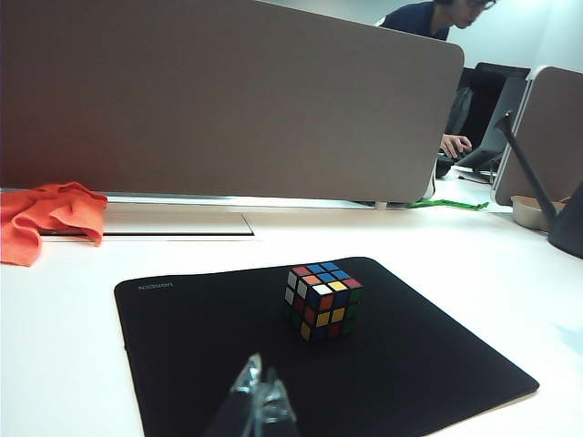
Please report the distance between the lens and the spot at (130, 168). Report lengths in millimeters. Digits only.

677

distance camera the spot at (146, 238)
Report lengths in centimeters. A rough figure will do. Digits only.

58

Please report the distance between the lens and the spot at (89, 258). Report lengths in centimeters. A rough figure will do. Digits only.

51

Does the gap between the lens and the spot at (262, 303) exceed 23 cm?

Yes.

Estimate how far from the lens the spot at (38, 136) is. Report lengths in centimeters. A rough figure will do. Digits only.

61

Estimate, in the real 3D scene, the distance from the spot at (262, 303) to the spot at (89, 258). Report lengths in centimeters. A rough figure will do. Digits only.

22

